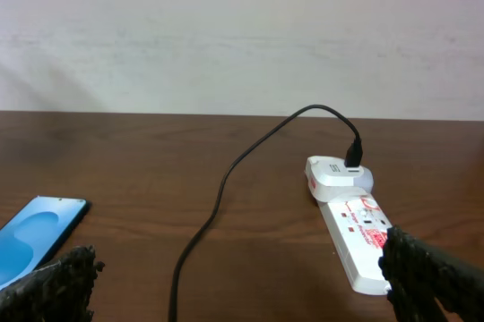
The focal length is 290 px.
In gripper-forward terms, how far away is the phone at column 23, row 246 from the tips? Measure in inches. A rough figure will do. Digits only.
6

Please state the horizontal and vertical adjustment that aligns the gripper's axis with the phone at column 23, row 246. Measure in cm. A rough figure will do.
left by 21 and down by 13

